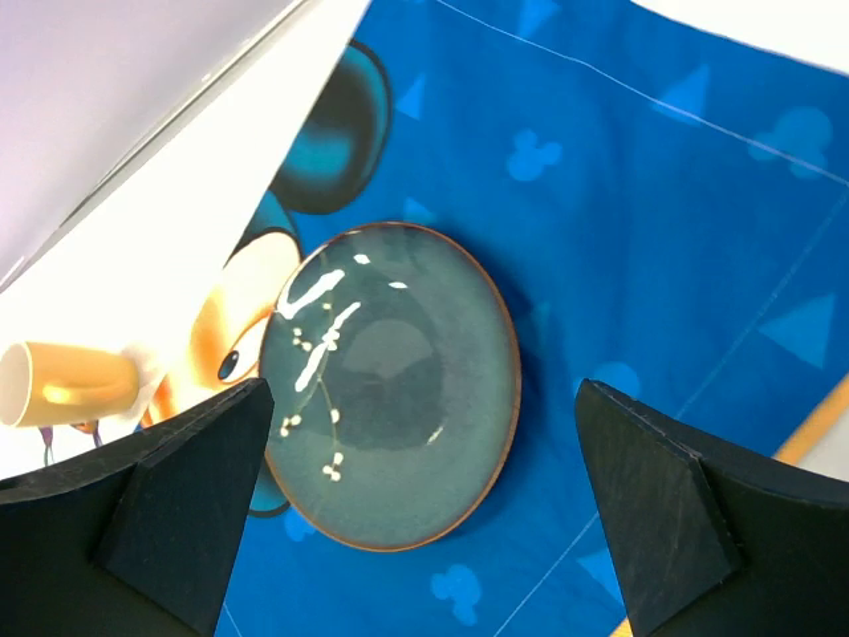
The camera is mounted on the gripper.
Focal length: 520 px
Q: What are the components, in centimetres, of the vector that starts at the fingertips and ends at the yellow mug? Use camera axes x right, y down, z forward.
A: (-32.3, 3.8, 30.4)
